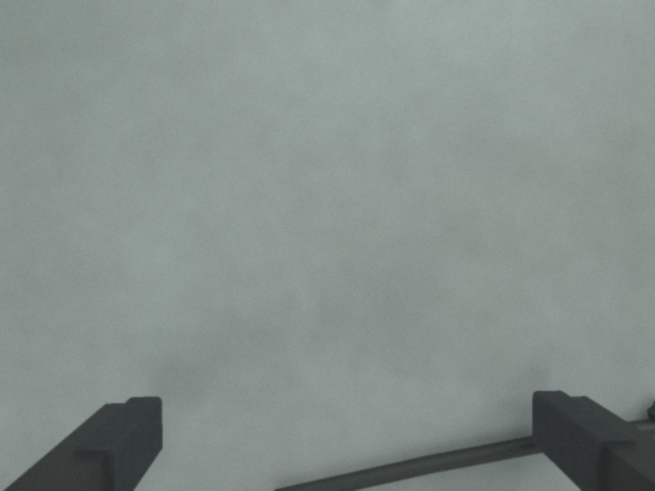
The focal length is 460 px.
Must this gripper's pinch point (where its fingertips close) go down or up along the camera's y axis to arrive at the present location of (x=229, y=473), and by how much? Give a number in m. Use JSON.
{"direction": "down", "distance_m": 0.023}

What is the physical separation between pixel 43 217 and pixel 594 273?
0.178 meters

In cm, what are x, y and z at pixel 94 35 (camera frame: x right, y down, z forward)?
(-7.4, -6.7, 14.9)

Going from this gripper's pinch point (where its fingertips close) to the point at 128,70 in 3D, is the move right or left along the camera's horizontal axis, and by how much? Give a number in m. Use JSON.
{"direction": "left", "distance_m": 0.070}

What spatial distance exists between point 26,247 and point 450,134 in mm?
142

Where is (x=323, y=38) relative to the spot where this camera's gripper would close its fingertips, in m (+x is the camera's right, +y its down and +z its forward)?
(-0.008, -0.117, 0.010)

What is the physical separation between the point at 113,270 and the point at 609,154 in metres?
0.163

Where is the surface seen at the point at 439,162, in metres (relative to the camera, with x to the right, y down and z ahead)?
(0.036, -0.027, 0.148)

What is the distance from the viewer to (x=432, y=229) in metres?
0.149

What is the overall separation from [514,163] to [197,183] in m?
0.102

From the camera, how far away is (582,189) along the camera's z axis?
0.148 meters

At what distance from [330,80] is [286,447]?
0.119 m

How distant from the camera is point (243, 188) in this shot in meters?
0.149

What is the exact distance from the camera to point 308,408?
0.151m

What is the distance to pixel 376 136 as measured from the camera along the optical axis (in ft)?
0.486

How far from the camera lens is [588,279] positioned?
5.84 inches

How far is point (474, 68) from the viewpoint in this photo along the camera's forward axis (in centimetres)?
14.7

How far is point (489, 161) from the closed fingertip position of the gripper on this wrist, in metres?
0.091

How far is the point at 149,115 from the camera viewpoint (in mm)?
149

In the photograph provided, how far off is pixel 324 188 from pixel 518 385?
3.49 inches

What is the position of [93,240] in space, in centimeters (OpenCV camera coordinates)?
(-7.6, -0.1, 15.1)

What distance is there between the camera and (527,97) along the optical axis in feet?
0.482
